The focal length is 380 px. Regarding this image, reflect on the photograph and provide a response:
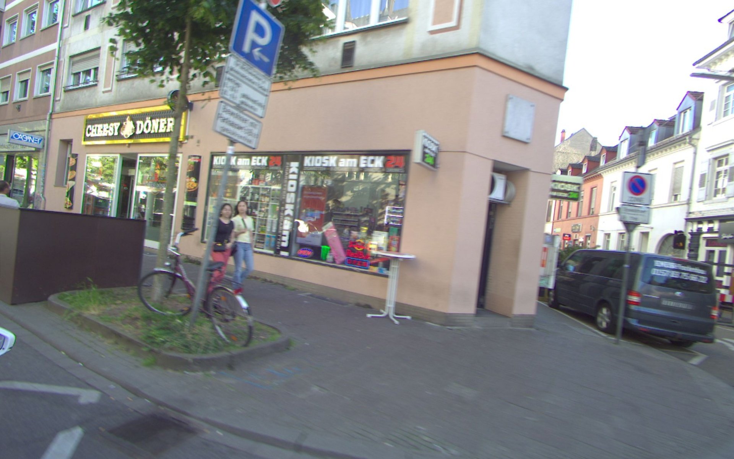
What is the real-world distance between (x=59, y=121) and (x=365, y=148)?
1433 cm

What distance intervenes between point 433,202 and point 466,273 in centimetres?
132

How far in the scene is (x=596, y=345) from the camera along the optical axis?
269 inches

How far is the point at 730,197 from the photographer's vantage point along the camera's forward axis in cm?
1753

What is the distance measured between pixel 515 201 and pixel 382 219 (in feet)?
19.1

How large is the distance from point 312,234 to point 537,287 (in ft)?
15.3

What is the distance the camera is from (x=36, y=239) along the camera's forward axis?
5.15 meters

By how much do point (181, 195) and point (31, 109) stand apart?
11964 mm

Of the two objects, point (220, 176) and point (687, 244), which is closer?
point (220, 176)

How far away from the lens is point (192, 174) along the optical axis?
397 inches

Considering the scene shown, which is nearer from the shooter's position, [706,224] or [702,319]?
[702,319]

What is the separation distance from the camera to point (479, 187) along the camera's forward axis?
6525 millimetres

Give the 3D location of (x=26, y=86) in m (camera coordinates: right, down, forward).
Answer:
(-15.46, -6.66, 17.06)

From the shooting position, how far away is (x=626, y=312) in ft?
26.2

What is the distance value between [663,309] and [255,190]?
9.35 metres

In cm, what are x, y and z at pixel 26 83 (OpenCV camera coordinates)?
(-1542, -680, 1703)

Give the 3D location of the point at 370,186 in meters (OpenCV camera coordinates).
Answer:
(0.06, -1.73, 12.61)

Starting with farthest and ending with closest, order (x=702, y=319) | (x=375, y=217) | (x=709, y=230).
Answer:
(x=709, y=230), (x=375, y=217), (x=702, y=319)

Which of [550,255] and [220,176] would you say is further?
[220,176]

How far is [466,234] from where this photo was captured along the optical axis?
21.2ft

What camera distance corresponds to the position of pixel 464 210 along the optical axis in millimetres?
6432

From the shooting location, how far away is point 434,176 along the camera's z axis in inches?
262

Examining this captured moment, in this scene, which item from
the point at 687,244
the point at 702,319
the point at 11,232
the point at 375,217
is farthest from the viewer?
the point at 687,244
